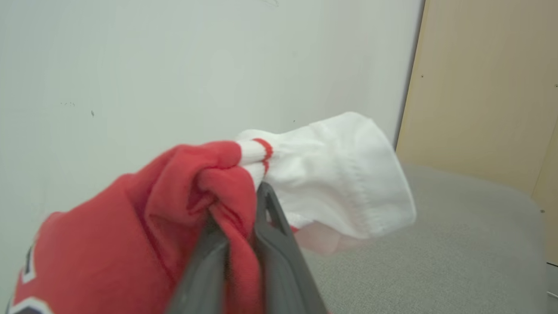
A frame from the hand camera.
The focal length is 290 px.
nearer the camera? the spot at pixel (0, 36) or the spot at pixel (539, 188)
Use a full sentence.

The spot at pixel (0, 36) and the spot at pixel (539, 188) differ in depth, and the closer of them is the spot at pixel (0, 36).

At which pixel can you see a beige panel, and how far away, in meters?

(516, 74), 1.237 m

